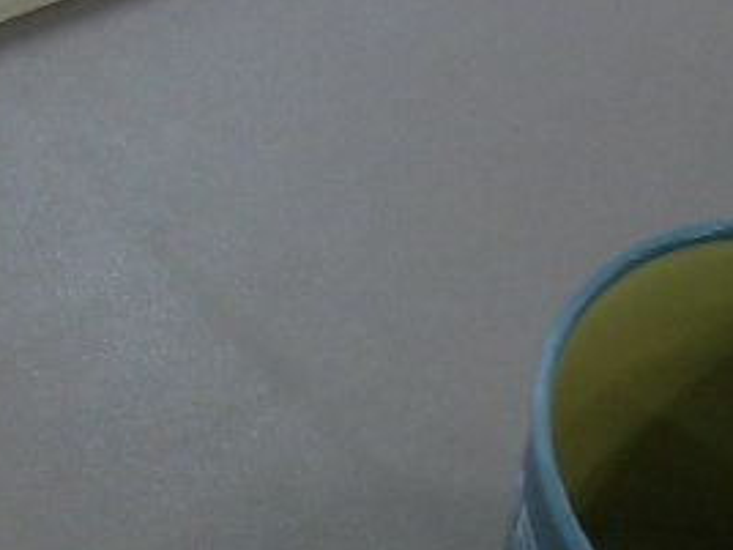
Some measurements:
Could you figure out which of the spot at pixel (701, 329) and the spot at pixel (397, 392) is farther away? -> The spot at pixel (397, 392)
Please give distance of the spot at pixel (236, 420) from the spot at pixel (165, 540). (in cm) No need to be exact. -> 3 cm
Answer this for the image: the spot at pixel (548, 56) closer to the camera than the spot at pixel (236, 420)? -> No
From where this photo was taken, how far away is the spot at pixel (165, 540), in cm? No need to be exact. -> 27 cm
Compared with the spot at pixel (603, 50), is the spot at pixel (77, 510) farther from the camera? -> No
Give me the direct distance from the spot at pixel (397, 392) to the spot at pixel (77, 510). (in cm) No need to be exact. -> 7 cm
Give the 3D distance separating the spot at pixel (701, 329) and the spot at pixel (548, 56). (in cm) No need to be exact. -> 17 cm
